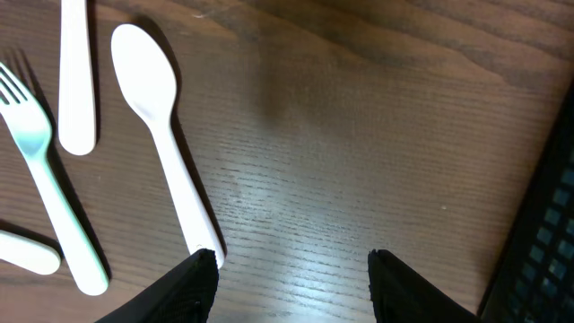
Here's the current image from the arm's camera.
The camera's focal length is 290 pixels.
Aiming the tool tip at the white spoon @ (153, 100) without moving forward requires 80 mm to the left and 30 mm up.
Measured at the fingertips, my distance to the pale fork @ (40, 152) is 180 mm.
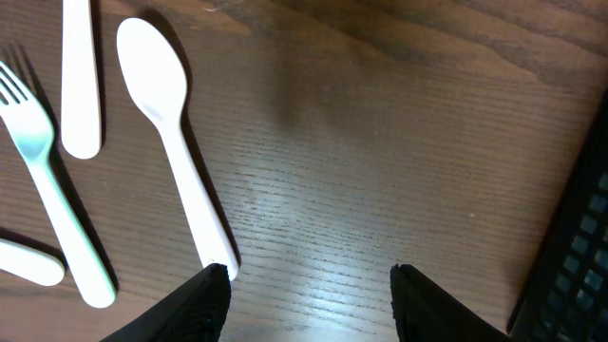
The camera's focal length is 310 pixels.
Aiming the tool tip at the loose spoon @ (176, 151) without moving forward requires 75 mm to the left and 4 mm up.
Measured at the fingertips, my distance to the fork @ (43, 180) is 181 mm.
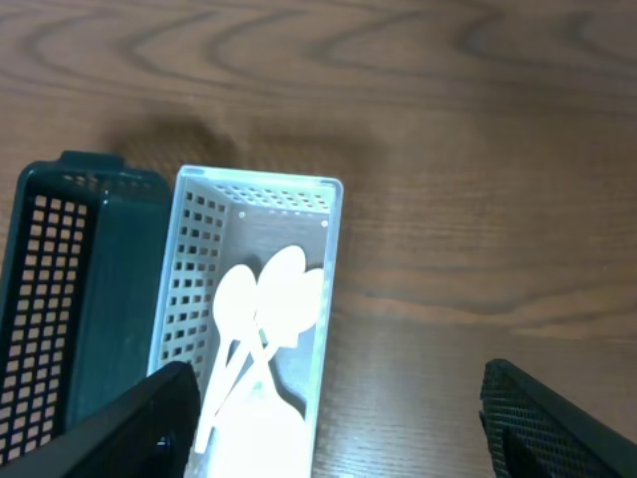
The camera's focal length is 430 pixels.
Measured at the fingertips, my distance to the white basket @ (183, 252) is 263 mm.
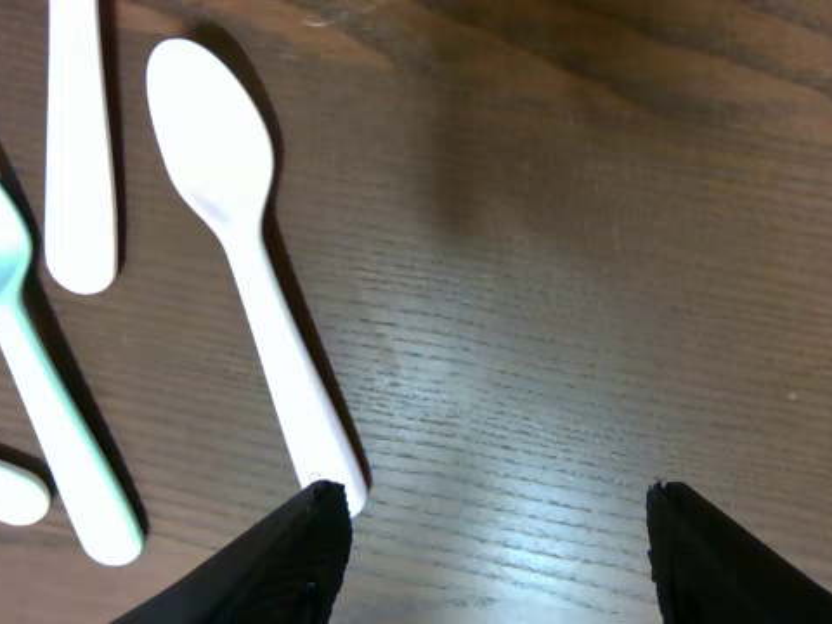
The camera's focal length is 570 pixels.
Measured at the fingertips, my distance to the white spoon @ (262, 276) is 119 mm.
